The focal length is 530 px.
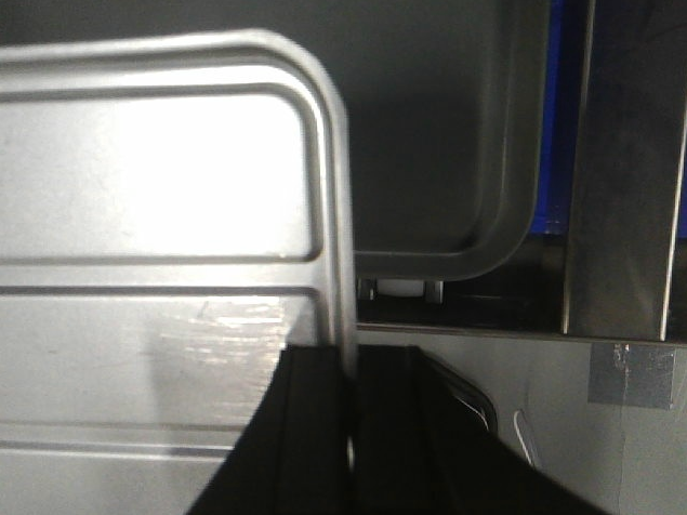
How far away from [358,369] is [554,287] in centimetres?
18.2

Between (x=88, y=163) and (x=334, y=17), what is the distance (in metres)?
0.15

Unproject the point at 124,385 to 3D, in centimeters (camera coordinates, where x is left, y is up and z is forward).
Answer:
(5.7, -3.3, 14.1)

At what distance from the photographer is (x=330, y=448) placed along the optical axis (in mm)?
79

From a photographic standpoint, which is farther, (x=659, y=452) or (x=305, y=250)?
(x=659, y=452)

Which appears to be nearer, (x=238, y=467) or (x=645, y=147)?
(x=238, y=467)

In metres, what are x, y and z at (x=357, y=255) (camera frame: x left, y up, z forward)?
(-0.007, 0.001, 0.256)

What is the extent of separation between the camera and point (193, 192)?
0.401ft

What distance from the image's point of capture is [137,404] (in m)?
0.14

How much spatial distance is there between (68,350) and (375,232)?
148 mm

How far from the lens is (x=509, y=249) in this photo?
0.24m

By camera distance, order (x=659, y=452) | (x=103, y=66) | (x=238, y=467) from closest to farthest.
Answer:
(x=238, y=467) → (x=103, y=66) → (x=659, y=452)

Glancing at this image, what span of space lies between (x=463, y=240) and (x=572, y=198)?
0.05 meters

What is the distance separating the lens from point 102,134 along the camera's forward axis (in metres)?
0.12

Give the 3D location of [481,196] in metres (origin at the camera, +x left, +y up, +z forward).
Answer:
(-0.064, 0.028, 0.247)

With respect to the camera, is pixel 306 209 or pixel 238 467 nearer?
pixel 238 467

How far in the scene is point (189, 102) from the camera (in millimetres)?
117

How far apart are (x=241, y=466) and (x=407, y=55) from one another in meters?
0.20

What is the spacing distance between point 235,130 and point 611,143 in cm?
18.3

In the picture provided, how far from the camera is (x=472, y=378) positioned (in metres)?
0.92

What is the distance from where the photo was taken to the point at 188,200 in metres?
0.12

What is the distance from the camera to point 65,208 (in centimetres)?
12.7

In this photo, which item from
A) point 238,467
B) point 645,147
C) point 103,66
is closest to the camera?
point 238,467
